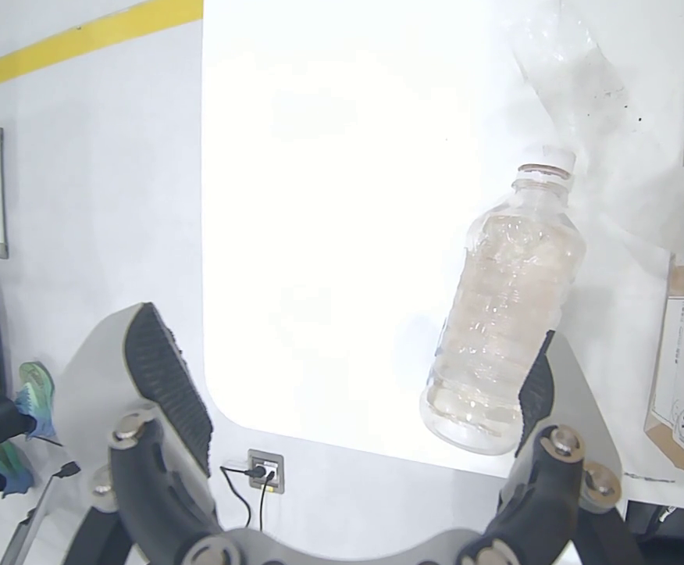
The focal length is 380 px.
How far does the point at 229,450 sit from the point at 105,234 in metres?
0.778

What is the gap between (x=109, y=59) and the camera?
1184 millimetres

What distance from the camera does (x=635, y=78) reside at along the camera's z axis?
0.740 ft

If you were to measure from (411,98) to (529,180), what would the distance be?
0.113m

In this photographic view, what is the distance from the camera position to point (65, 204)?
1.262m

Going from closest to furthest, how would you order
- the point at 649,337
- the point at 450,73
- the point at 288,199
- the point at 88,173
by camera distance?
the point at 649,337 → the point at 450,73 → the point at 288,199 → the point at 88,173

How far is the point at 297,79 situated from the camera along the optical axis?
1.004 ft

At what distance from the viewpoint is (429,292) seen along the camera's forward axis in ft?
0.898

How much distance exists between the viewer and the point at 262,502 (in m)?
1.025

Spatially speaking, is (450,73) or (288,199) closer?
(450,73)

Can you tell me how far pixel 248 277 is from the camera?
327 mm

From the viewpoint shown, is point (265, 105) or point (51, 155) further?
point (51, 155)

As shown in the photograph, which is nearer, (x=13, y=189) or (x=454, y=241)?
(x=454, y=241)

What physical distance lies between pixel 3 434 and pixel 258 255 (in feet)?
4.813

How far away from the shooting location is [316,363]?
12.08 inches

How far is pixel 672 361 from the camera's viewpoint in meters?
0.206

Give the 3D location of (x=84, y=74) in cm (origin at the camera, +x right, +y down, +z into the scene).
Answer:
(-82.4, -66.5, 122.3)

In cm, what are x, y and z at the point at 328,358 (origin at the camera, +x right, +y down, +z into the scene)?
(-1.1, 6.2, 30.3)

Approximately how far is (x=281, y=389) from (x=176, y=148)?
0.997 meters

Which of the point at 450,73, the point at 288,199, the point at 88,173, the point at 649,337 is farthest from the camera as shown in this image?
the point at 88,173

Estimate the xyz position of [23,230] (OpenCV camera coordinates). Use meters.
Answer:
(-1.146, -0.190, 1.346)

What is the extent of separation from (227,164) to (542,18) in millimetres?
255

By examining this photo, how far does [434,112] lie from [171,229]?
3.299 feet
